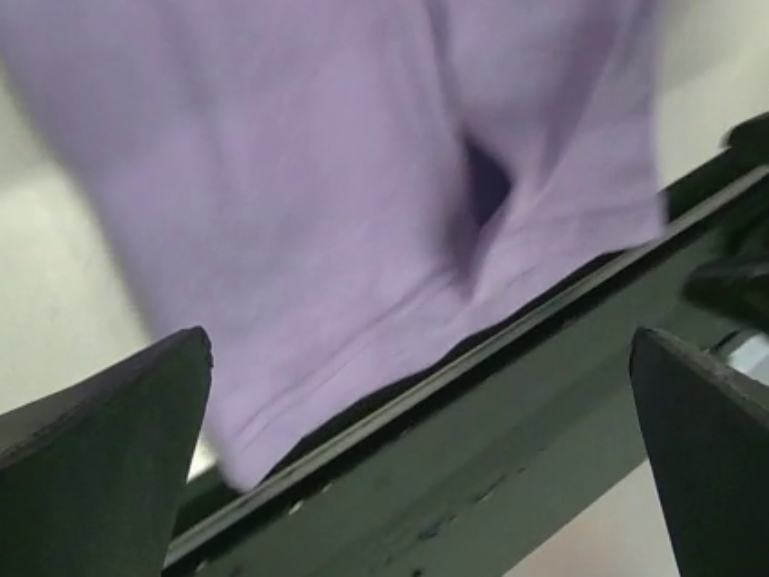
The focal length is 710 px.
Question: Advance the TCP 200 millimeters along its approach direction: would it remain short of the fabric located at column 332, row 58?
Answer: no

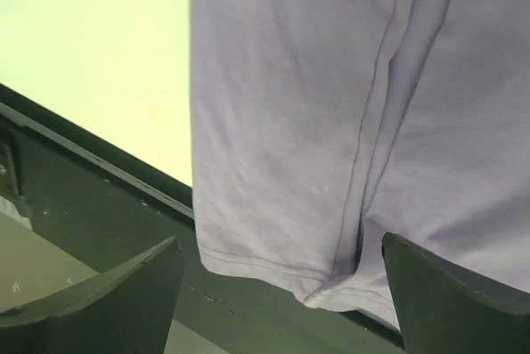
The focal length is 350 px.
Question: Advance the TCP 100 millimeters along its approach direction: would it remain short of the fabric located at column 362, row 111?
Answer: no

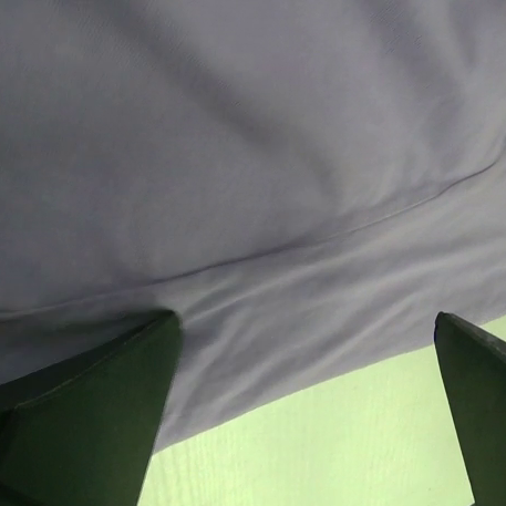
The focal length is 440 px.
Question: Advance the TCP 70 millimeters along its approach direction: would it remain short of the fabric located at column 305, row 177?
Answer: no

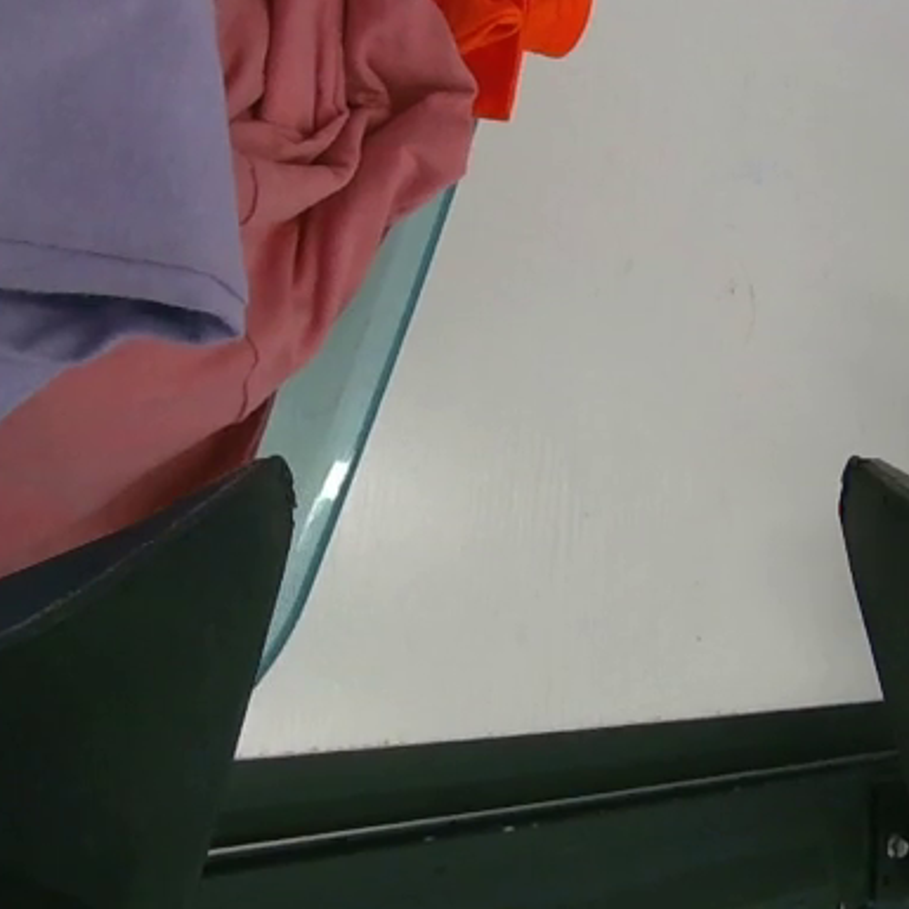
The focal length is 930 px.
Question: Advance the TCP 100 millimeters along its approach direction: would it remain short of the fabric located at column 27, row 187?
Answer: no

